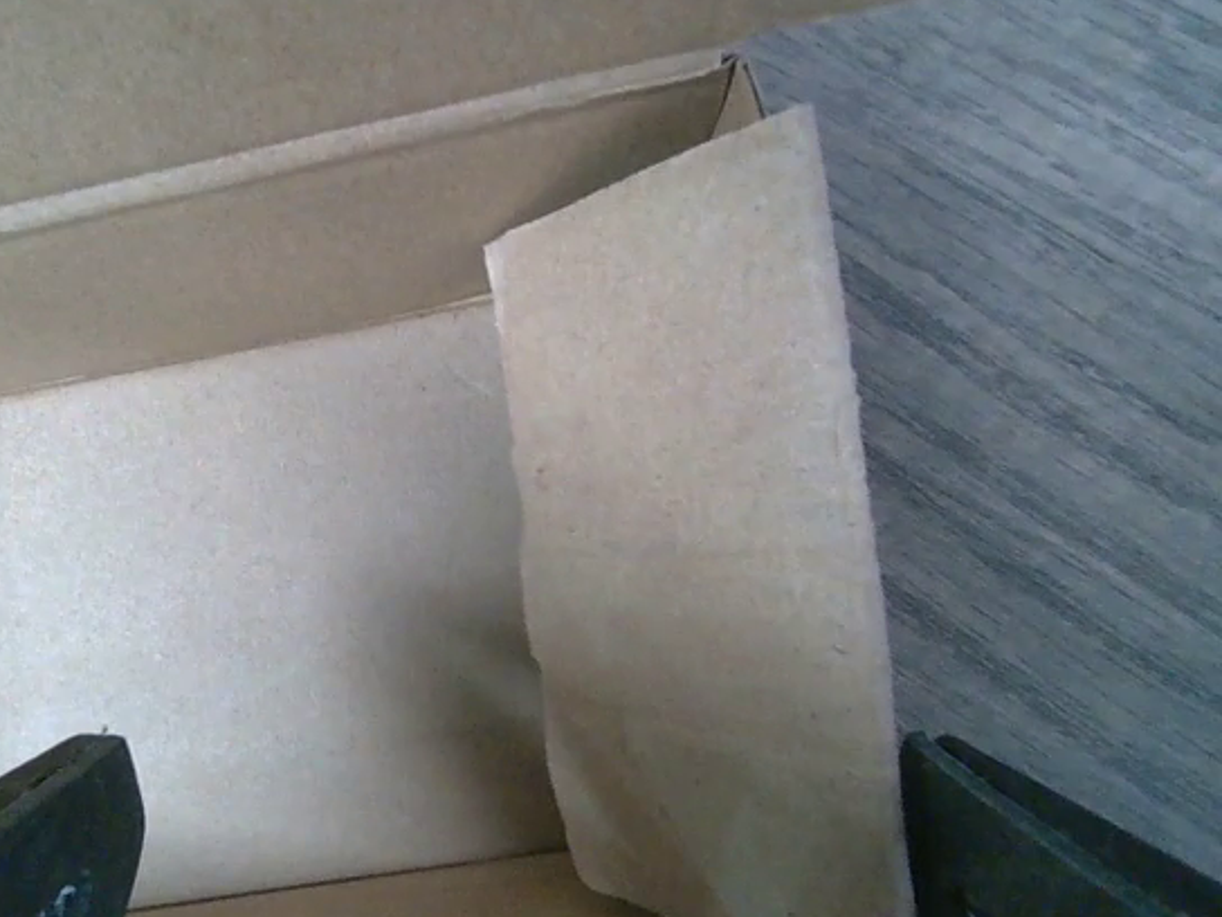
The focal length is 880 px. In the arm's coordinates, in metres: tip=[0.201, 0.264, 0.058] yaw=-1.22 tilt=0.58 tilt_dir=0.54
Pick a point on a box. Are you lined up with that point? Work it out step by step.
Box: at (205, 180)
Where the gripper would land: (536, 744)
Gap right in the image ≈ -0.029 m
Gap up in the image ≈ 0.064 m
Image right, in the arm's axes = (cos(yaw), sin(yaw)) = (cos(-1.22), sin(-1.22)) = (0.344, -0.939)
Image up, in the arm's axes = (-sin(yaw), cos(yaw)) = (0.939, 0.344)
Move = gap right × image right + gap up × image up = -0.029 × (0.344, -0.939) + 0.064 × (0.939, 0.344) = (0.050, 0.049) m
Target = tip + move = (0.201, 0.264) + (0.050, 0.049) = (0.251, 0.313) m
Length of the move = √(0.050² + 0.049²) = 0.070 m
Lined up (within 0.02 m)? 0.070 ≥ 0.02, so no
